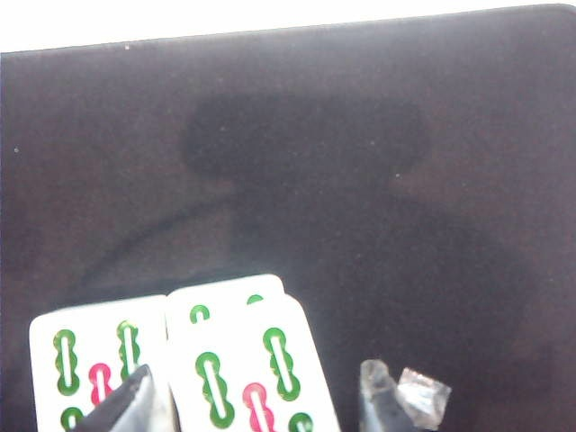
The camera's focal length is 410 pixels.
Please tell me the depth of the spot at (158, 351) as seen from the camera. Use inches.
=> Somewhere near 4.1 in.
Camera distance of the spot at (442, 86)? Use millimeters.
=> Its depth is about 155 mm.
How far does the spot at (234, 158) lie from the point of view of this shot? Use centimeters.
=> 13.9 cm, roughly.
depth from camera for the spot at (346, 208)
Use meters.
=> 0.144 m.
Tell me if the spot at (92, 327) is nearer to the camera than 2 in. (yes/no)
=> No
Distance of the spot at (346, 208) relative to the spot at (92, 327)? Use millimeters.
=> About 87 mm apart.
